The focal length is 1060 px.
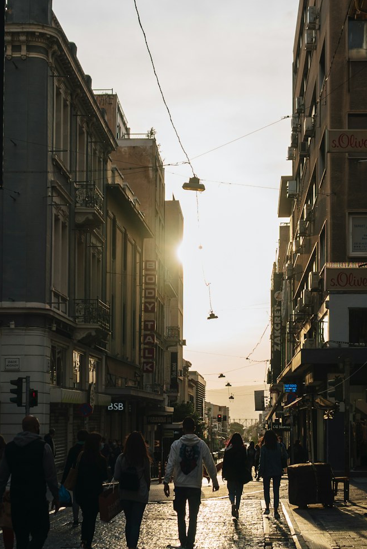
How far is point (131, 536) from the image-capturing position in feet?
43.0

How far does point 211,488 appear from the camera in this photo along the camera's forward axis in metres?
38.8

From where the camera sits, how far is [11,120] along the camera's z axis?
3586 centimetres

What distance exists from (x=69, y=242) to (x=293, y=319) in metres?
22.6

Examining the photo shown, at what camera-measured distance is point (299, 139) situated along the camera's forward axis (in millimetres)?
52673

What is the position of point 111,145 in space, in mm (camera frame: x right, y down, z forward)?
(-3492, -6267, 51343)

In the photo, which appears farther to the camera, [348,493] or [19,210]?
[19,210]

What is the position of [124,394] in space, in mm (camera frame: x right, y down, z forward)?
(-2857, 5812, 51256)

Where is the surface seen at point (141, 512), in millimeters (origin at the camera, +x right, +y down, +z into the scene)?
(-528, 3013, 13430)

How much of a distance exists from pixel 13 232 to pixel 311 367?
13.3 metres

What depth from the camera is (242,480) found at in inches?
798

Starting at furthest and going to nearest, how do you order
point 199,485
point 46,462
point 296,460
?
point 296,460 → point 199,485 → point 46,462

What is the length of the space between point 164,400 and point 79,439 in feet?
176

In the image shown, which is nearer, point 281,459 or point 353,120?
point 281,459

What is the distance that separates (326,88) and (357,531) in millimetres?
25817

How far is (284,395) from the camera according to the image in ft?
233

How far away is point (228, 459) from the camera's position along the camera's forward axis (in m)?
19.9

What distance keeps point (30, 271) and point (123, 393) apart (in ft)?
54.2

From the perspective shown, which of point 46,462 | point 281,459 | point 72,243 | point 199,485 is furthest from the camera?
point 72,243

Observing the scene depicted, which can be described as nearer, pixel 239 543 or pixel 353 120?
pixel 239 543

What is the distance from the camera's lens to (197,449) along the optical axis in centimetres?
1408

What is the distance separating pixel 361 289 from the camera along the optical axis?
112ft

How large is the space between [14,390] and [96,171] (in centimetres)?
2208
